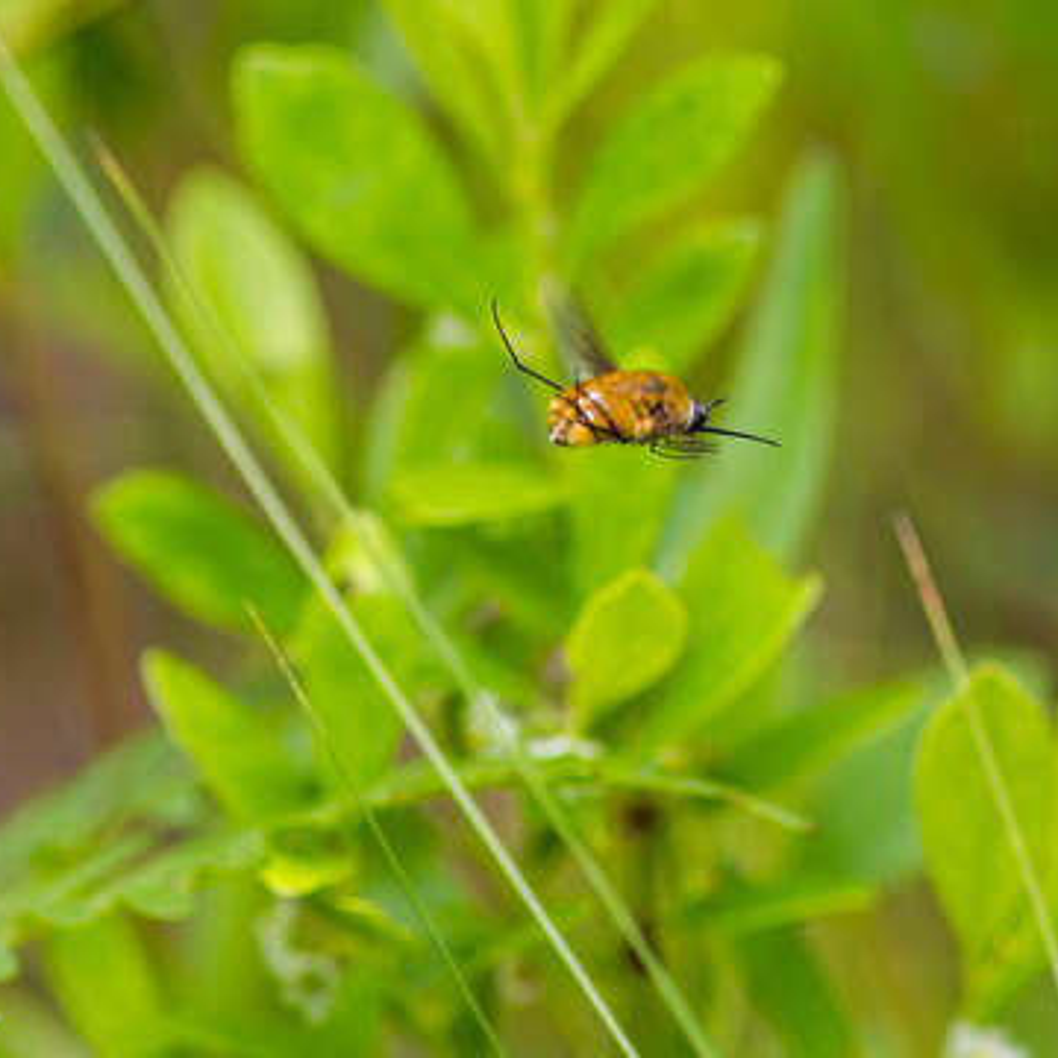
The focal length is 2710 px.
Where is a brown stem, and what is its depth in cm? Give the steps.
Pixel: (63, 515)
Endpoints: (4, 292), (121, 733)
Size in pixels = √((121 - 4)² + (733 - 292)²) = 456 px
Physical size ≈ 4.7 cm
Depth = focal length × physical size / size in pixels = 2710 × 4.7 / 456 = 27.9 cm
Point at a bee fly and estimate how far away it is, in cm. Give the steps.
Pixel: (621, 398)
Endpoints: (489, 310), (780, 445)
Size in pixels = √((780 - 489)² + (445 - 310)²) = 321 px
Physical size ≈ 2.0 cm
Depth = focal length × physical size / size in pixels = 2710 × 2.0 / 321 = 16.9 cm
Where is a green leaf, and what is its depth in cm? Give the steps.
Pixel: (780, 383)
Endpoints: (747, 524), (833, 163)
Size in pixels = √((833 - 747)² + (524 - 163)²) = 371 px
Physical size ≈ 2.7 cm
Depth = focal length × physical size / size in pixels = 2710 × 2.7 / 371 = 19.7 cm
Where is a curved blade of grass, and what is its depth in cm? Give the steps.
Pixel: (548, 771)
Endpoints: (271, 824), (812, 824)
Size in pixels = 812 - 271 = 541 px
Physical size ≈ 3.3 cm
Depth = focal length × physical size / size in pixels = 2710 × 3.3 / 541 = 16.5 cm
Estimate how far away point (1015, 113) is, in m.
0.344
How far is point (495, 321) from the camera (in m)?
0.178
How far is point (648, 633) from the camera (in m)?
0.162
